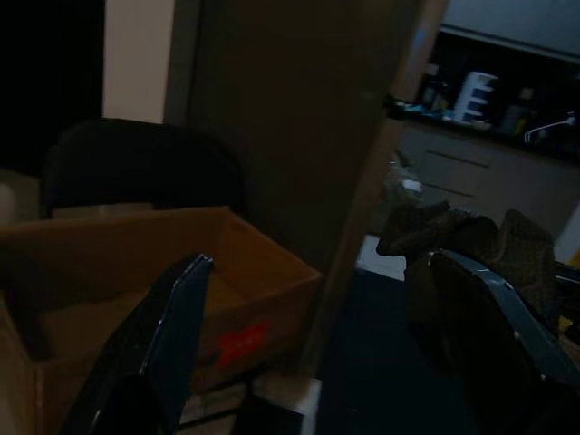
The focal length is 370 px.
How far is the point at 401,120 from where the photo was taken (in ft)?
2.80

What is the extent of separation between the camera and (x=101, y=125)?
2.514ft

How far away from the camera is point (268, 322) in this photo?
2.066 ft

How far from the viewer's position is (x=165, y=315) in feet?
0.26

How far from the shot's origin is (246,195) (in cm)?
96.9

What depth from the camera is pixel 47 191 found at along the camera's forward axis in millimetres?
697

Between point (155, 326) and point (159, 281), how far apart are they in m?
0.02

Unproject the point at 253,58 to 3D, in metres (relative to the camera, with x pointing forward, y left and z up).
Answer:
(0.868, 0.100, 0.366)

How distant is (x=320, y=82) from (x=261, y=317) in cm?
54.8

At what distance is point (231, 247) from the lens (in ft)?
2.77

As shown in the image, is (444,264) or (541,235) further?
(541,235)

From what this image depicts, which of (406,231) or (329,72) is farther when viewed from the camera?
(329,72)

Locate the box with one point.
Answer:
(128,273)

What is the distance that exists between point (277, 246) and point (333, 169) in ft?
0.88

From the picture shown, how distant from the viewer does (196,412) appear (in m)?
0.95

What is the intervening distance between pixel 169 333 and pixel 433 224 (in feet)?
0.47

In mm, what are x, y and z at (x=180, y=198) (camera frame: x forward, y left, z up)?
(833, 259, 35)

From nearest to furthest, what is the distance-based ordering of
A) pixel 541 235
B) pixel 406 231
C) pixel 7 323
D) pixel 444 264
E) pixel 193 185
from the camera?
1. pixel 444 264
2. pixel 541 235
3. pixel 406 231
4. pixel 7 323
5. pixel 193 185

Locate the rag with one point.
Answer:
(471, 246)
